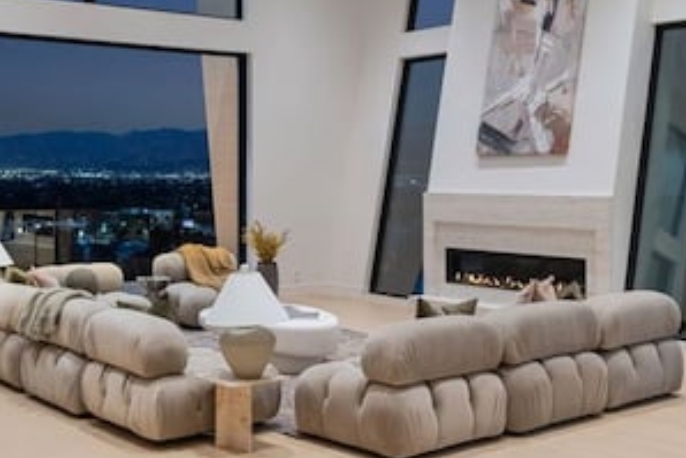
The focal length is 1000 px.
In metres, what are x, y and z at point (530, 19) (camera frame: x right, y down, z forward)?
(1.86, -2.09, 9.88)

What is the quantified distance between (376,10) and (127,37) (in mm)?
3329

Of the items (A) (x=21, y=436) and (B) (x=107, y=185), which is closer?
(A) (x=21, y=436)

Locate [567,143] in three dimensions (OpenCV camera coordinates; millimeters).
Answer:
(2119, -810, 9467)

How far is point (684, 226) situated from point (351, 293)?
4053 mm

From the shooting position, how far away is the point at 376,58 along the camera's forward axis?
11895 millimetres

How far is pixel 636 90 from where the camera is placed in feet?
30.1

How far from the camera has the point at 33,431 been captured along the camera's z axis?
5588 mm

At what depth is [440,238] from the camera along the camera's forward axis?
10598 mm

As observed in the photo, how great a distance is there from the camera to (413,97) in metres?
11.7

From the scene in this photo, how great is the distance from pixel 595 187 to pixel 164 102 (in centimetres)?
496

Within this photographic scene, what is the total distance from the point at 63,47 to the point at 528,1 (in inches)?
190

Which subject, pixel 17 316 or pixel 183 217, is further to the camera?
pixel 183 217

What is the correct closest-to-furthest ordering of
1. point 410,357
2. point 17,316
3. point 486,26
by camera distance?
1. point 410,357
2. point 17,316
3. point 486,26

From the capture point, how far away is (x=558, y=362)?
5.88m

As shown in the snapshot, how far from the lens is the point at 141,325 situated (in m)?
5.39

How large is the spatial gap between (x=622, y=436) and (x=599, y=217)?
11.9ft

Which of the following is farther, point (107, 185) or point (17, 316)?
point (107, 185)

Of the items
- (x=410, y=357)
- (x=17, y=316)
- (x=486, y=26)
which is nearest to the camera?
(x=410, y=357)

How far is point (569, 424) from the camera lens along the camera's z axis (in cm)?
595

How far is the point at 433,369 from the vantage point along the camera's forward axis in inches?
204

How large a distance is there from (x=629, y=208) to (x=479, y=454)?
4516mm

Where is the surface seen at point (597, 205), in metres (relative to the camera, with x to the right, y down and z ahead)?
(2.29, -0.21, 9.05)
